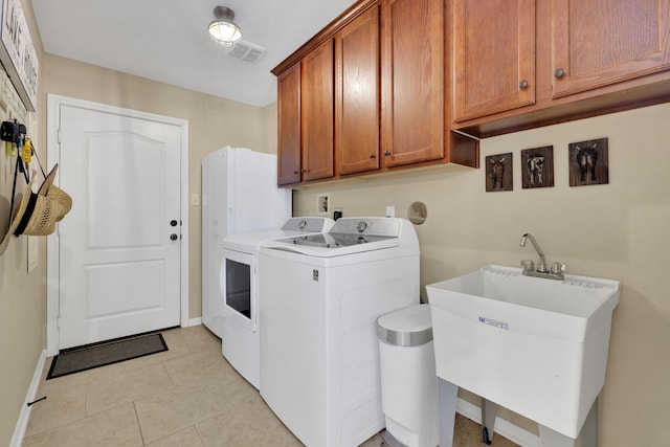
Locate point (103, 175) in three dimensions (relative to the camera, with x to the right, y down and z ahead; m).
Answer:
(-2.10, -0.44, 2.69)

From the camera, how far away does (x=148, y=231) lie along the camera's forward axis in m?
2.90

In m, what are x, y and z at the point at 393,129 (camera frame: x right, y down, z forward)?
(0.33, -0.54, 1.71)

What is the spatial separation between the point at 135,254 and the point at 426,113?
2.85 m

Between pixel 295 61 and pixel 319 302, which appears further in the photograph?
pixel 295 61

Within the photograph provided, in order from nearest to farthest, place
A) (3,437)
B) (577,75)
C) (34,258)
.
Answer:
(577,75) → (3,437) → (34,258)

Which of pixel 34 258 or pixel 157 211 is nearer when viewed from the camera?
pixel 34 258

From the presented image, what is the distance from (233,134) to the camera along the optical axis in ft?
11.1

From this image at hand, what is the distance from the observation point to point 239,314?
2.01 meters

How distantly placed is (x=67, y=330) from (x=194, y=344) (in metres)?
1.04

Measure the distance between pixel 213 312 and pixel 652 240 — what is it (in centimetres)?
304

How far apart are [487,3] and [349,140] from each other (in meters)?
0.99

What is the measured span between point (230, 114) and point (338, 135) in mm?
1861

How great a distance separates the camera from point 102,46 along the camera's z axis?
2.36 metres

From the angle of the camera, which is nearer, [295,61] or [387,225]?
[387,225]

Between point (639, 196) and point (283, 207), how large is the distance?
239 centimetres

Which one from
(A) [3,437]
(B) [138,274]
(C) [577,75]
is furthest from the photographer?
(B) [138,274]

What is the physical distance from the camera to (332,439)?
4.52ft

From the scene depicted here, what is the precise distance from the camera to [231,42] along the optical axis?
82.2 inches

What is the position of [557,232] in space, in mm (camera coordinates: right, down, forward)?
(1032, 44, 1380)

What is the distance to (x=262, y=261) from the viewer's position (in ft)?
5.85

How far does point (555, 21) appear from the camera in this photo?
1.12m

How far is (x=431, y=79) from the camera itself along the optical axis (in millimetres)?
1501
